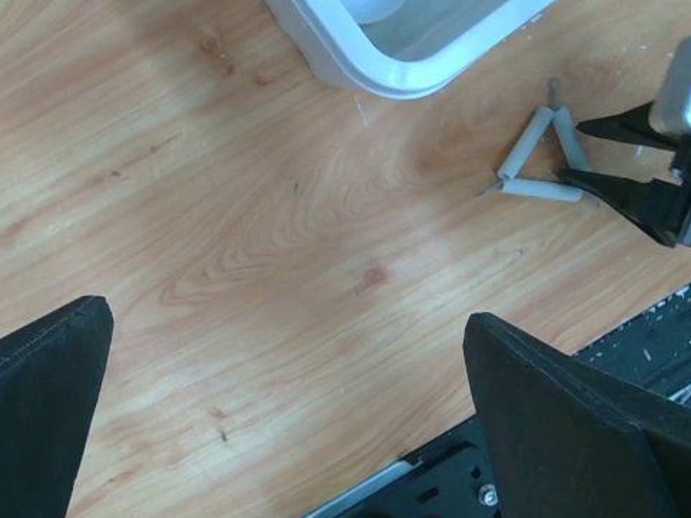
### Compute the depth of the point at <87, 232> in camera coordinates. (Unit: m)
0.356 m

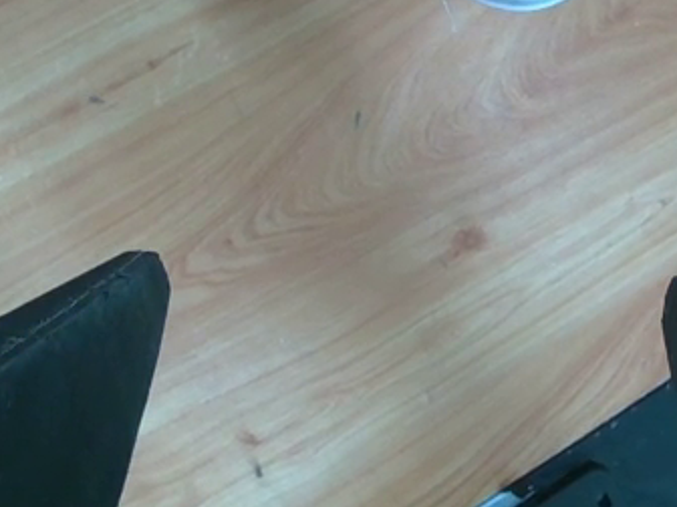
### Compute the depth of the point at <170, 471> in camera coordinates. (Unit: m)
0.394 m

